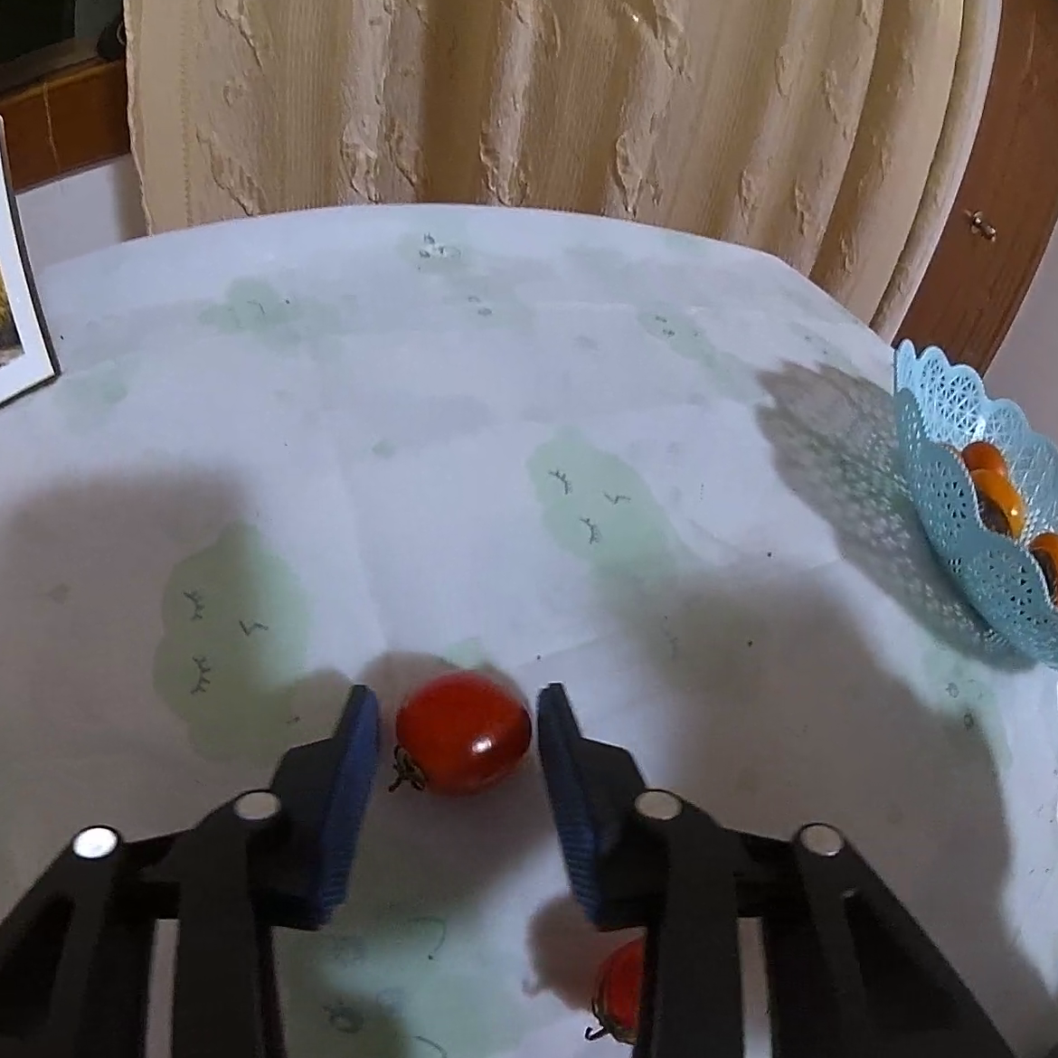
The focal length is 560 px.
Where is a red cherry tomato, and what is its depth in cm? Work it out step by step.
Position in the image: (465, 734)
Edges: (396, 730), (530, 737)
Apparent size = sqrt((530 - 396)^2 + (737 - 730)^2) = 134 px
True size: about 2.8 cm
Distance from the camera = focal length * true size / apparent size = 560 * 2.8 / 134 = 11.7 cm
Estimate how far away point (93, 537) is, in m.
0.15
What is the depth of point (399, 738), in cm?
11.3
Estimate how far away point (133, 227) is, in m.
0.46
